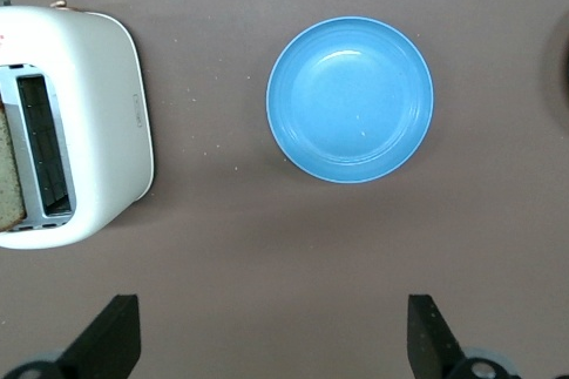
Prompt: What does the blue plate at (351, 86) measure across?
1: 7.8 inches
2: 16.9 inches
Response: 1: 7.8 inches

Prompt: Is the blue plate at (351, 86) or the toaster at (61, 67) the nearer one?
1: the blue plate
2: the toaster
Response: 2: the toaster

